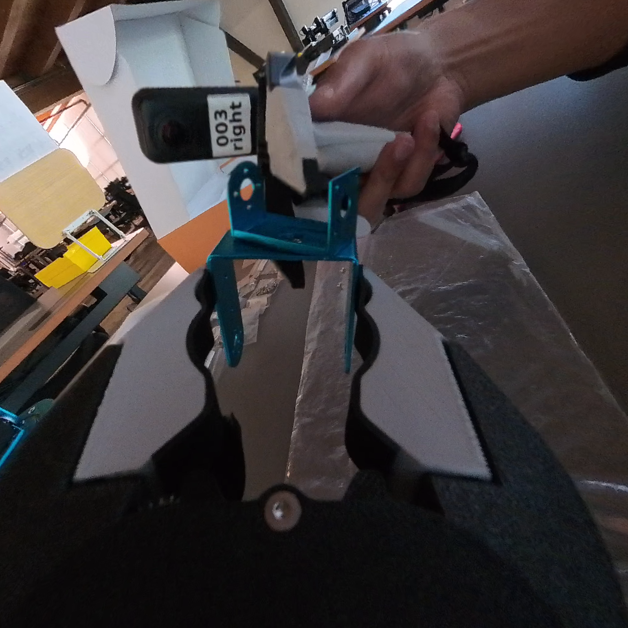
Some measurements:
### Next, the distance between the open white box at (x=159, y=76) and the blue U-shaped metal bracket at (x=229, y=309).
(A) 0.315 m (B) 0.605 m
B

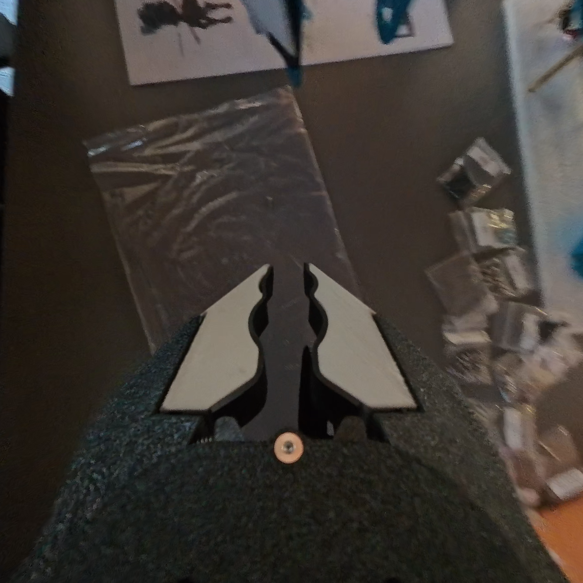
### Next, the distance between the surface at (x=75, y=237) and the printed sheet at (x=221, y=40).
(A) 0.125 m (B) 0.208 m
B

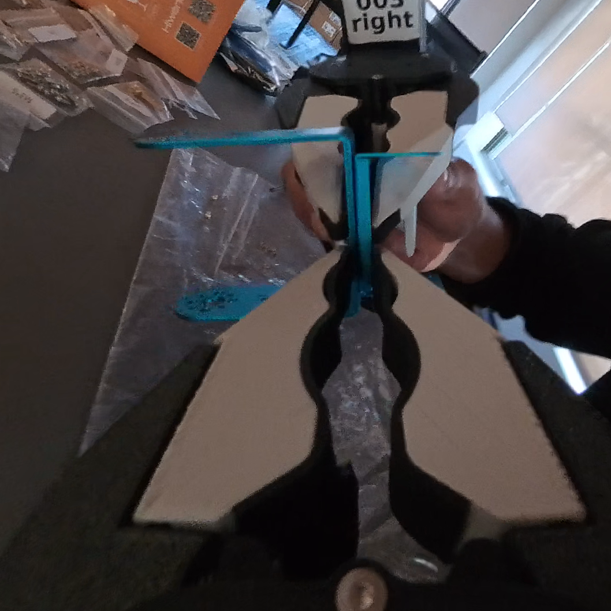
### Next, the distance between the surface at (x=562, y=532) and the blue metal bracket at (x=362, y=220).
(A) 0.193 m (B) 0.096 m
B

